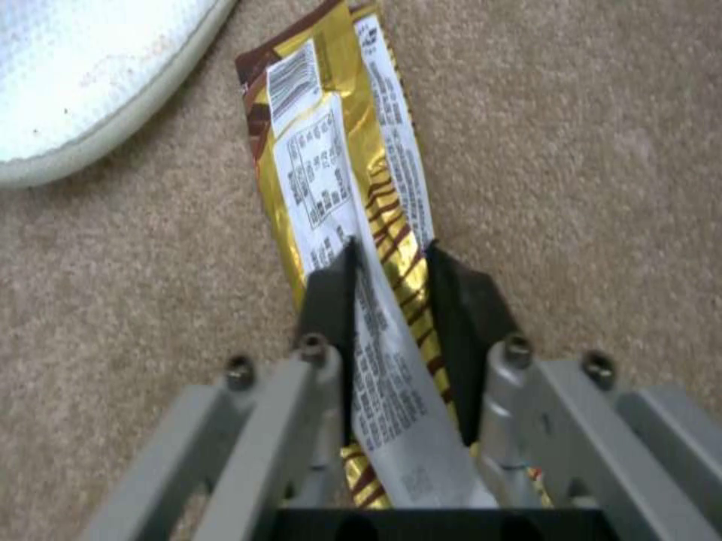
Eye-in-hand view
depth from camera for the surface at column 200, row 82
The camera is 7 inches from the surface at column 200, row 82.
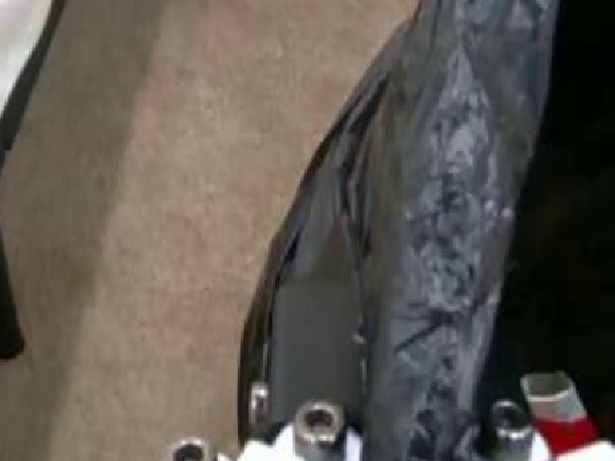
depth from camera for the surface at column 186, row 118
The camera is 32 inches from the surface at column 186, row 118.
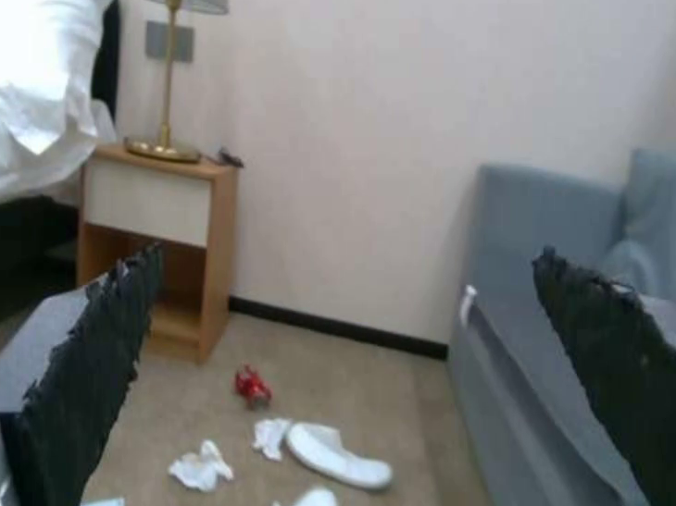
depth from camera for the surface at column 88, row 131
The camera is 46 inches from the surface at column 88, row 131.
